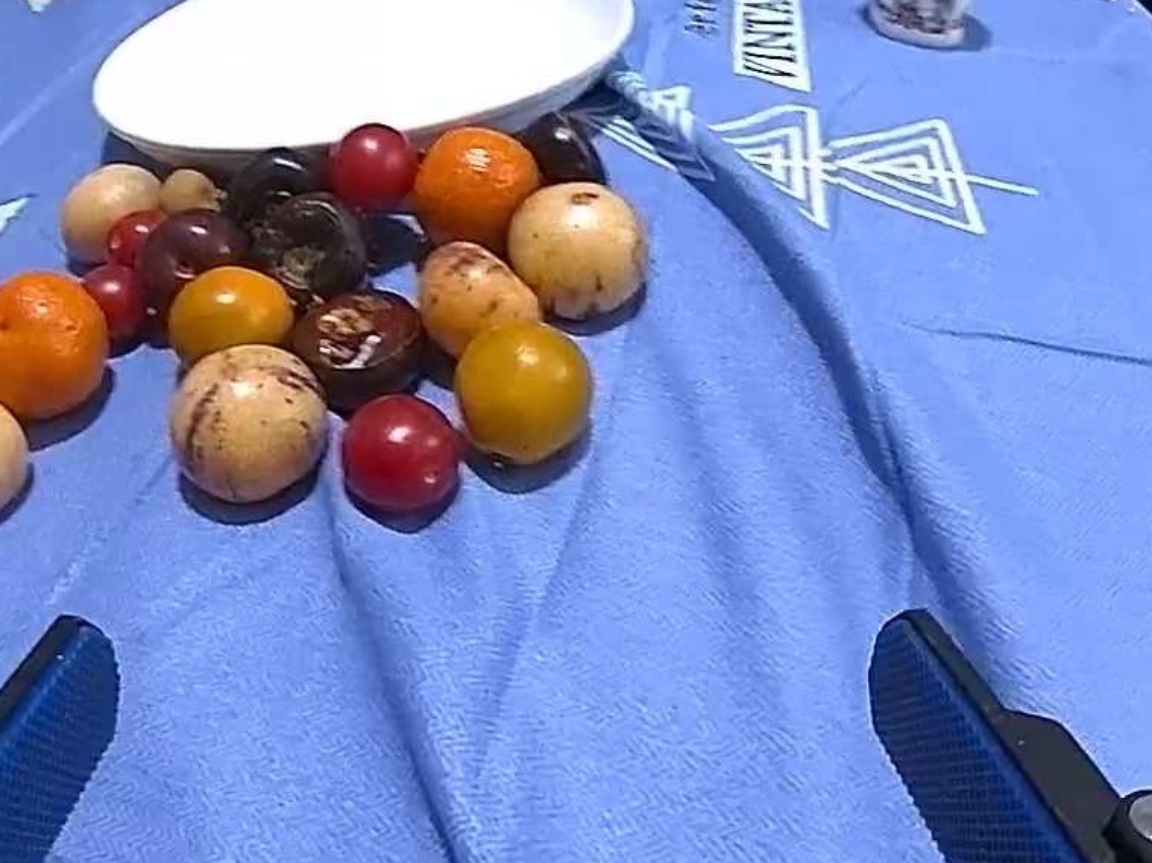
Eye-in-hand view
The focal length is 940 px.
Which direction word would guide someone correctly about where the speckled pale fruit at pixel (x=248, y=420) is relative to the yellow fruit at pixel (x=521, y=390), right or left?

left

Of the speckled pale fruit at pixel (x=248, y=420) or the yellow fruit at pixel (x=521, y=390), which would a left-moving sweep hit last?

the speckled pale fruit

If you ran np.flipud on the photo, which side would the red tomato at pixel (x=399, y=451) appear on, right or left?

left

